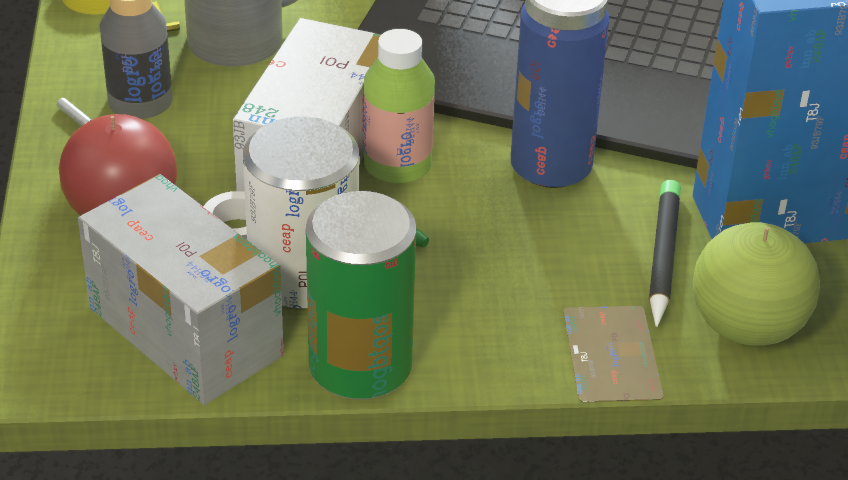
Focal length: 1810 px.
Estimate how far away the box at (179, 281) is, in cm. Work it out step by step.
Real size ≈ 14.9 cm
Edges: (94, 209), (273, 361)
Size in the image = √((273 - 94)² + (361 - 209)²) = 235 px
Distance from the camera = focal length × real size / size in the image = 1810 × 14.9 / 235 = 114.8 cm
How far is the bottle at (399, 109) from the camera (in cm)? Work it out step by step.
Real size ≈ 11.3 cm
Edges: (399, 29), (399, 182)
Size in the image = 182 - 29 = 153 px
Distance from the camera = focal length × real size / size in the image = 1810 × 11.3 / 153 = 133.7 cm
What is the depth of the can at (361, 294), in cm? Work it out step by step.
Real size ≈ 13.3 cm
Edges: (361, 191), (361, 399)
Size in the image = 399 - 191 = 208 px
Distance from the camera = focal length × real size / size in the image = 1810 × 13.3 / 208 = 115.7 cm
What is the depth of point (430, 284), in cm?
121.9
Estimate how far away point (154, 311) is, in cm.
112.0
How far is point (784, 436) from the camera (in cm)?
216.2
